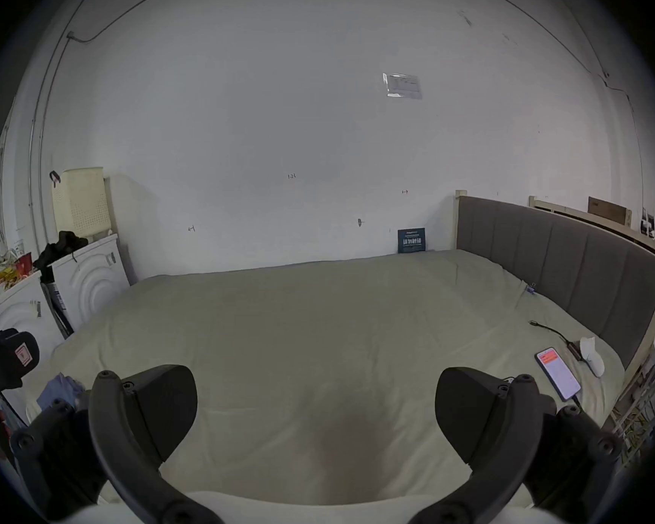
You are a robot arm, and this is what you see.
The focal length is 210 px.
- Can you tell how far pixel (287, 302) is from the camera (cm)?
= 74.2
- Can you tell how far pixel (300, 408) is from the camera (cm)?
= 35.2
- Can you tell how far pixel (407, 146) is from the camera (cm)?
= 102.9
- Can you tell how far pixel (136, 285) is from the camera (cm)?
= 97.7
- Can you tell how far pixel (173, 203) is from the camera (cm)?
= 104.7
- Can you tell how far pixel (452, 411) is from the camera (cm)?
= 6.6
